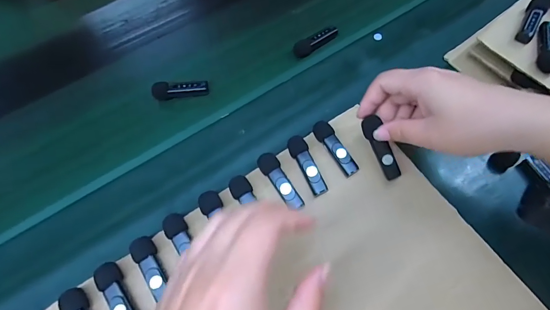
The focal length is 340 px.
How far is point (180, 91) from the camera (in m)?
0.401
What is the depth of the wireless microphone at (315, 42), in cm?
43.6
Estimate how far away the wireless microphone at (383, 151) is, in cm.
31.9
